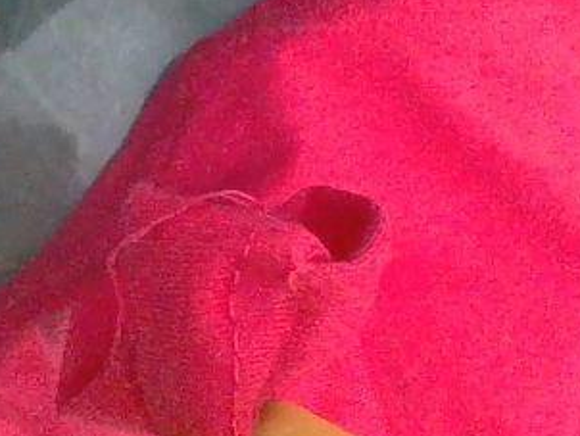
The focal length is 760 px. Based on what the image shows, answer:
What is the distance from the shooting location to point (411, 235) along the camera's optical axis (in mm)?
184

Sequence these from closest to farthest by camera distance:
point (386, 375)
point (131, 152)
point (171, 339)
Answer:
1. point (171, 339)
2. point (131, 152)
3. point (386, 375)

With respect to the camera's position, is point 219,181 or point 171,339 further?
point 219,181

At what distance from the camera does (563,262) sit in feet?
0.641

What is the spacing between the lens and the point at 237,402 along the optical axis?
8.1 cm

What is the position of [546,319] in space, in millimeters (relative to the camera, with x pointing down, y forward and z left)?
(25, 195, -63)

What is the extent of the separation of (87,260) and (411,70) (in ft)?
0.282

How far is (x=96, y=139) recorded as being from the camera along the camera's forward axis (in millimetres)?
164

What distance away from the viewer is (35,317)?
0.150 m

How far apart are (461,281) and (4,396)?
108 millimetres

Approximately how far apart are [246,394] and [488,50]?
0.131m

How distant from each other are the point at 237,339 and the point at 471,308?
0.115 m

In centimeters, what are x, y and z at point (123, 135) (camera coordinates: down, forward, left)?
(-1.9, 16.6, 3.7)

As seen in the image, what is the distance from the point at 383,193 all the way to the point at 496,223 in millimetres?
31

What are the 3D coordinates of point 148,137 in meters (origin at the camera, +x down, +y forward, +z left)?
(-0.018, 0.165, 0.031)

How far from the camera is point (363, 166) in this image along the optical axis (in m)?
0.178

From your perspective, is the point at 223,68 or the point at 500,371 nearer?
the point at 223,68

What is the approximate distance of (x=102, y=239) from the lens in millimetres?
155

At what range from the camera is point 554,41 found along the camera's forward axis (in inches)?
7.73

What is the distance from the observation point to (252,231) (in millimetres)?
93

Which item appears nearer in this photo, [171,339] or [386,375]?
[171,339]

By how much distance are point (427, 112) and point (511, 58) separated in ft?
0.095

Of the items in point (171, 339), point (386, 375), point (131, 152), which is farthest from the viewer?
point (386, 375)
